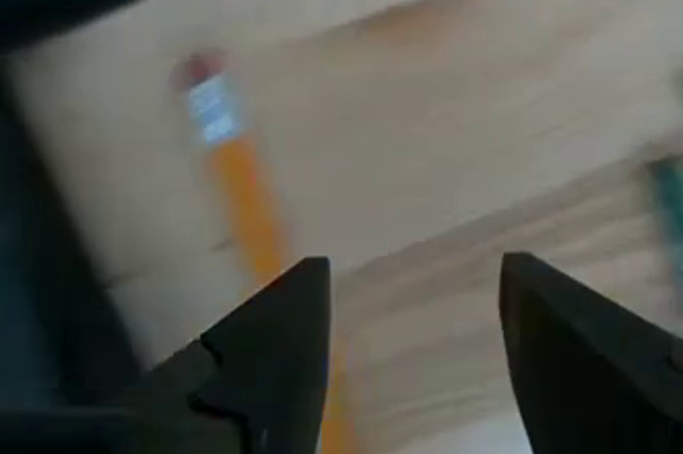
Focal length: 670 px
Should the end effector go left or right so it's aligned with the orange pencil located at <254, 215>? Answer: left
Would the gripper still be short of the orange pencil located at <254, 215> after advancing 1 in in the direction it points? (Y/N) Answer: Y
